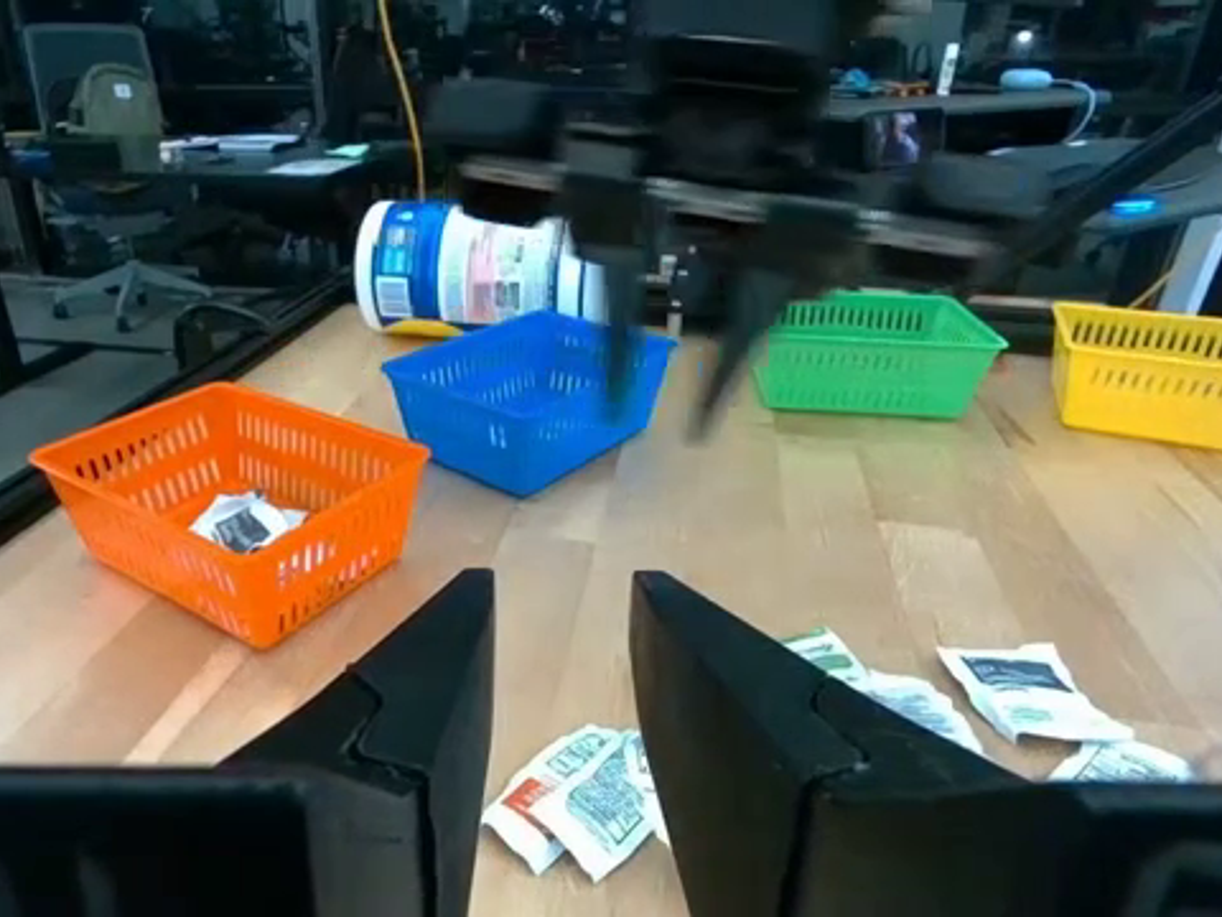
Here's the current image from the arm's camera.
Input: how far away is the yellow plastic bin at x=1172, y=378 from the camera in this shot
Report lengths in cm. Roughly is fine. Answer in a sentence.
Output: Measured from the camera, the yellow plastic bin at x=1172, y=378 is 49 centimeters away.
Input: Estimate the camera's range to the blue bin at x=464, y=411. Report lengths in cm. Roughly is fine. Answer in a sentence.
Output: Measured from the camera, the blue bin at x=464, y=411 is 44 centimeters away.
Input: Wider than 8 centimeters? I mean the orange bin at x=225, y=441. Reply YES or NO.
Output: YES
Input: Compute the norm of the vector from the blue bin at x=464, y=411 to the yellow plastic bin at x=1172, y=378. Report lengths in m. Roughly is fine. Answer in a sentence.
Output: Measured in 3D, the distance from the blue bin at x=464, y=411 to the yellow plastic bin at x=1172, y=378 is 0.42 meters.
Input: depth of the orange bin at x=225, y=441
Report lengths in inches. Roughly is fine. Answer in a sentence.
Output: The distance between the lens and the orange bin at x=225, y=441 is 18 inches.
